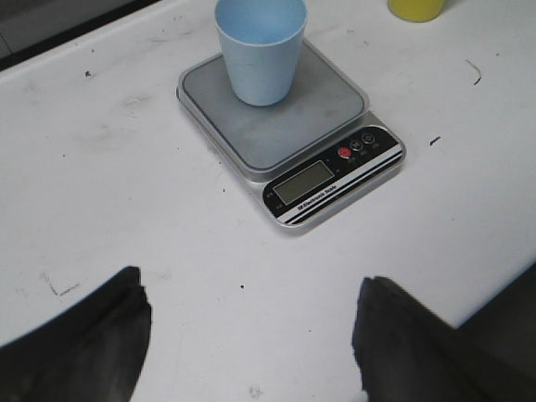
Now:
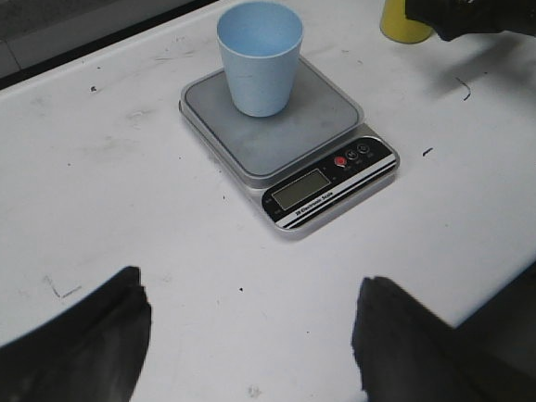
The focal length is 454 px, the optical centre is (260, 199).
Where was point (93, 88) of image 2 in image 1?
[87, 73]
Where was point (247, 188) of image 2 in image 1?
[247, 181]
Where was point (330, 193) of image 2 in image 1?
[334, 186]
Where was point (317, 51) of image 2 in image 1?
[321, 31]
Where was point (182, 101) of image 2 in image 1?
[179, 88]
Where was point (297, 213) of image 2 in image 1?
[299, 208]
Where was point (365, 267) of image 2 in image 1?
[368, 264]
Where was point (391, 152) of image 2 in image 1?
[397, 142]
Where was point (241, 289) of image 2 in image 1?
[242, 286]
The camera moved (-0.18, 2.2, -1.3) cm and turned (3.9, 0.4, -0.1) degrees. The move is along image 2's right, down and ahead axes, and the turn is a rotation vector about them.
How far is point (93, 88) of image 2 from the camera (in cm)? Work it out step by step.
Same point in image 1: (87, 73)
Lens distortion: small
Corrected for the turn = (87, 73) rotated by (-3.9, -0.4, 0.1) degrees = (86, 105)
Parallax in y = 105 - 88 = 17 px
Pixels from centre = 105 - 199 = -94 px
Depth = (focal length * move down - pixels from centre * move ahead) / parallax = (454 * 2.2 - (-94) * (-1.3)) / 17 = (998.8 - 122.2) / 17 = 876.6 / 17 = 51.6 cm
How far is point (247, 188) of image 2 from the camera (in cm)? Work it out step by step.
Same point in image 1: (247, 181)
Lens distortion: small
Corrected for the turn = (247, 181) rotated by (-3.9, -0.4, 0.1) degrees = (244, 212)
Parallax in y = 212 - 188 = 24 px
Pixels from centre = 212 - 199 = 13 px
Depth = (focal length * move down - pixels from centre * move ahead) / parallax = (454 * 2.2 - 13 * (-1.3)) / 24 = (998.8 - (-16.9)) / 24 = 1015.7 / 24 = 42.3 cm
